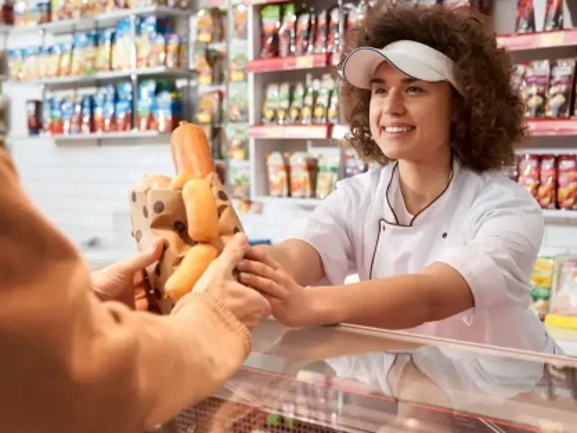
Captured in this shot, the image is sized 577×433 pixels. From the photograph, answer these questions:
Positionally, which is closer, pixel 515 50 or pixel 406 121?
pixel 406 121

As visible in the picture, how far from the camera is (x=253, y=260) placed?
4.48ft

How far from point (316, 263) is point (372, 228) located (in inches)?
7.5

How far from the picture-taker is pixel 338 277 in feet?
7.21

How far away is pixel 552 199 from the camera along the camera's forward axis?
3.38 meters

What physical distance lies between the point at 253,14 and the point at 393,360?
124 inches

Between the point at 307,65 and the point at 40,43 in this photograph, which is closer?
the point at 307,65

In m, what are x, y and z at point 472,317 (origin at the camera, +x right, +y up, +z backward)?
(0.46, -0.25, -1.97)

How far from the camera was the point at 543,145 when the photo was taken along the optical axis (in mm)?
3616

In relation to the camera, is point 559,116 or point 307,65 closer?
point 559,116

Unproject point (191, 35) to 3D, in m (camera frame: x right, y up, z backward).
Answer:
(-0.61, 1.14, -4.93)

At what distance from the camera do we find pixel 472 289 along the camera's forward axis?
5.96ft

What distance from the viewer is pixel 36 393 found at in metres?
0.59

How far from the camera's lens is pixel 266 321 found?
5.35ft

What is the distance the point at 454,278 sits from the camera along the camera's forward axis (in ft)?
5.95

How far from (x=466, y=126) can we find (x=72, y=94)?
3831 millimetres

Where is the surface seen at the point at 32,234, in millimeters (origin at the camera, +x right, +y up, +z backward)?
(-192, -13, -588)

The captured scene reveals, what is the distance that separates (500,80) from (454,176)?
31 centimetres

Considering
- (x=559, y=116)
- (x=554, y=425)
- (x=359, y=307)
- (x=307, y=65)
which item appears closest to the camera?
(x=554, y=425)

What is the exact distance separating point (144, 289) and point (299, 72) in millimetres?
3188

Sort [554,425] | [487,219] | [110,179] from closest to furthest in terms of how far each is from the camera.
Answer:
[554,425] < [487,219] < [110,179]

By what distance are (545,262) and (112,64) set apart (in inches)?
119

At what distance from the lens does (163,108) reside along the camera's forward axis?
4.84 m
